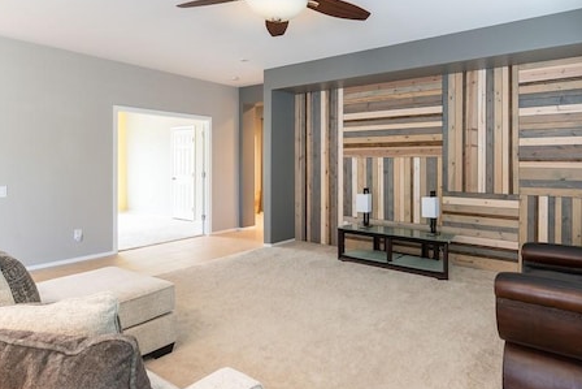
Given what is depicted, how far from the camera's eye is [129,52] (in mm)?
5044

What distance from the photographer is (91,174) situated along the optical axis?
5.45 metres

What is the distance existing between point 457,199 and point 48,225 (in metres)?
5.06

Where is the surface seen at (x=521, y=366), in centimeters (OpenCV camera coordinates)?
(121, 89, 199)

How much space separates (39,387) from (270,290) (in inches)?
119

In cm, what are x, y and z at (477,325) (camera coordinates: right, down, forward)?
(147, 102, 299)

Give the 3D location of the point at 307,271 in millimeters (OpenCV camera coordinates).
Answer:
(211, 892, 4638)

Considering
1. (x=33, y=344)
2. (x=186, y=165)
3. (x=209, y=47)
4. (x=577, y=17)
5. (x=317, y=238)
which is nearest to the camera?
(x=33, y=344)

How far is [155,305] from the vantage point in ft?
8.76

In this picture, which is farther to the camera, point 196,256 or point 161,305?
point 196,256

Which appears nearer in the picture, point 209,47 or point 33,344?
point 33,344

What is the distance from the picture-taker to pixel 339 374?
7.89 ft

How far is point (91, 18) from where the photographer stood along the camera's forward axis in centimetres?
386

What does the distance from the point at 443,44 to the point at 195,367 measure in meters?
3.79

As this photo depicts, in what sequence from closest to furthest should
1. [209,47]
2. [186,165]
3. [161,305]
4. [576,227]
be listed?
1. [161,305]
2. [576,227]
3. [209,47]
4. [186,165]

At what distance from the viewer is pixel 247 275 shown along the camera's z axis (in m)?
4.53

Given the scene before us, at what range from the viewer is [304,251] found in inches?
221

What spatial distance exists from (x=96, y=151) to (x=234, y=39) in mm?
2533

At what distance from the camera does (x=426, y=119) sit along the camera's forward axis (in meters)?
4.87

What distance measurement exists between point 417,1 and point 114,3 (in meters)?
2.62

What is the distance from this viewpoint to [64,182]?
205 inches

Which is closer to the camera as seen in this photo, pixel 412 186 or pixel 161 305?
pixel 161 305

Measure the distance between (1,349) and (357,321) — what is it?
2.52m
